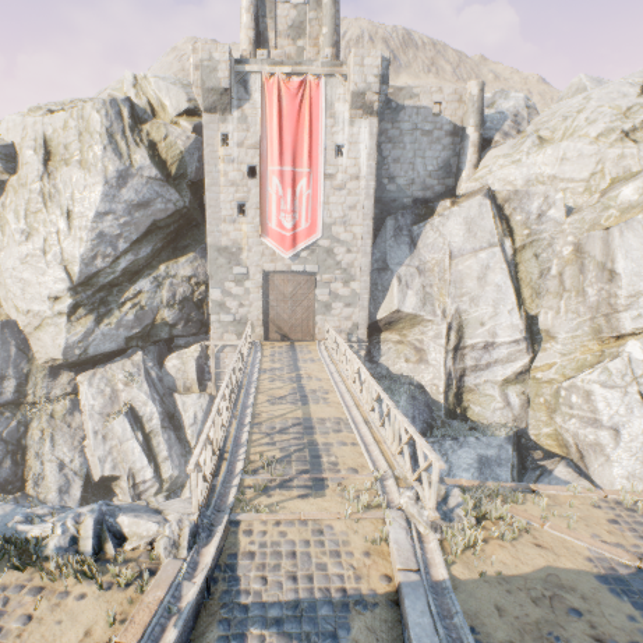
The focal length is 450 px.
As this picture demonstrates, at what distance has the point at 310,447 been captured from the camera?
1108 cm

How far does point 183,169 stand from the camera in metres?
25.8

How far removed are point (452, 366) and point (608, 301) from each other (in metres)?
7.45

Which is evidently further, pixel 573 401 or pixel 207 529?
pixel 573 401

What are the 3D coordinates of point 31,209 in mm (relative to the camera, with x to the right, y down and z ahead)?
(-16166, -6102, 24739)

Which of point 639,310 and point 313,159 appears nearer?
point 639,310

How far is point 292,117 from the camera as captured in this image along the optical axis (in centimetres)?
2413

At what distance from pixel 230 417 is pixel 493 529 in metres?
7.81

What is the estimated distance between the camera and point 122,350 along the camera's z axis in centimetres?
2568

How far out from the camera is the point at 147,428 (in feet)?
76.7

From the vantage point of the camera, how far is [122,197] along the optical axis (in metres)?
24.2

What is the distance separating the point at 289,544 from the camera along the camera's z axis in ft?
24.1

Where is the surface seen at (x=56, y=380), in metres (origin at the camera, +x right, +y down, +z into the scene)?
(-15.21, 3.40, 24.49)

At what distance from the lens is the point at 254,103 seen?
78.9 ft

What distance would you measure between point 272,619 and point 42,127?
29570 millimetres

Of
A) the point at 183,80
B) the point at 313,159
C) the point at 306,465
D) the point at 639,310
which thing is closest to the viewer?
the point at 306,465

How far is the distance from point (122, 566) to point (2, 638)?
5.60 feet

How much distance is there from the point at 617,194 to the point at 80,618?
87.8 ft

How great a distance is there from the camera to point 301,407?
14.1m

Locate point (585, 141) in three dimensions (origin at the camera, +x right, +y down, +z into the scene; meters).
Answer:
(13.39, -9.01, 24.90)

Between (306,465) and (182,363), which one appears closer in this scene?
(306,465)

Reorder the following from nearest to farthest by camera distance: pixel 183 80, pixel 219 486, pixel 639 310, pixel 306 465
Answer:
pixel 219 486
pixel 306 465
pixel 639 310
pixel 183 80

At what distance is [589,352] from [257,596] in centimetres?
2034
